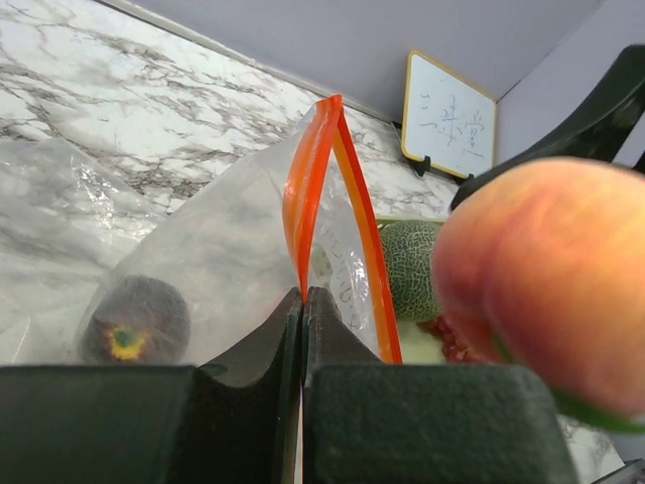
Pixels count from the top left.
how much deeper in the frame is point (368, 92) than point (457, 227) roughly 684 mm
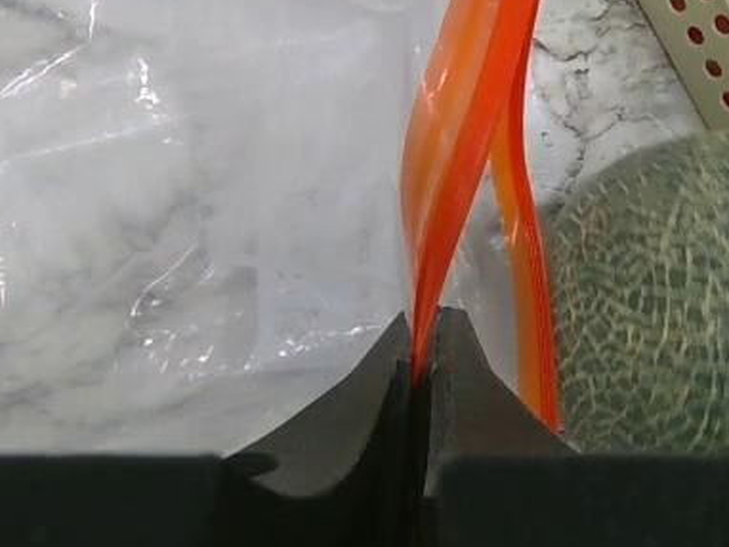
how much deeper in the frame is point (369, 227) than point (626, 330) roughly 70 mm
